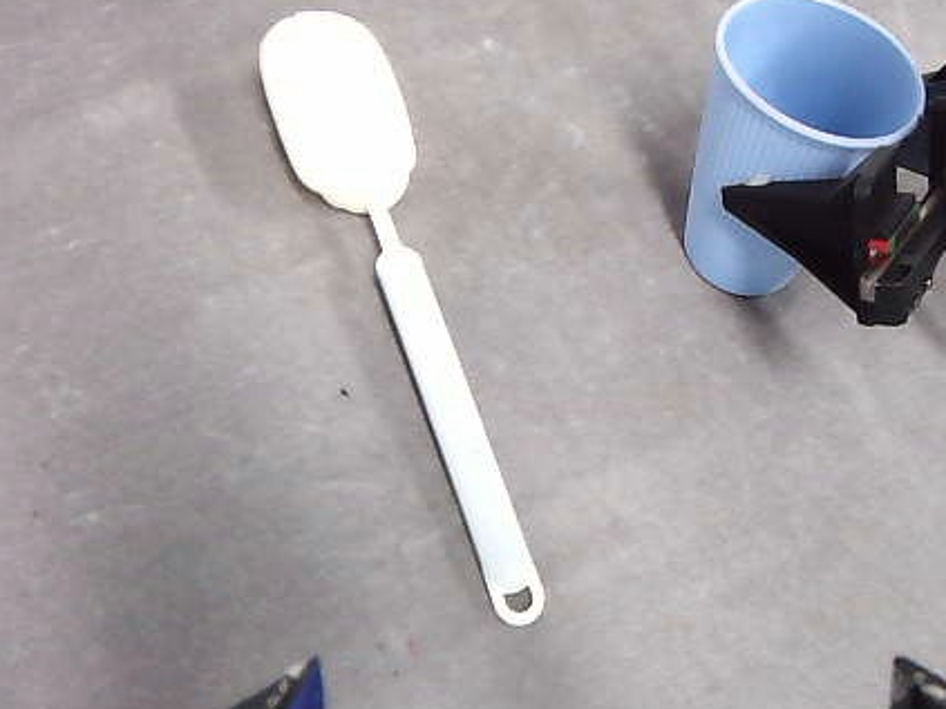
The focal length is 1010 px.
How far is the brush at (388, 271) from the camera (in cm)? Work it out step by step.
Actual size: about 26.0 cm
Edges: (308, 12), (490, 602)
Size in pixels = sqrt((490 - 308)^2 + (602 - 12)^2) = 617 px
Distance from the camera = focal length * actual size / size in pixels = 1010 * 26.0 / 617 = 42.6 cm
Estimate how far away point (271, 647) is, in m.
0.358
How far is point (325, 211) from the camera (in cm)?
44.9
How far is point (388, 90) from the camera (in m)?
0.430
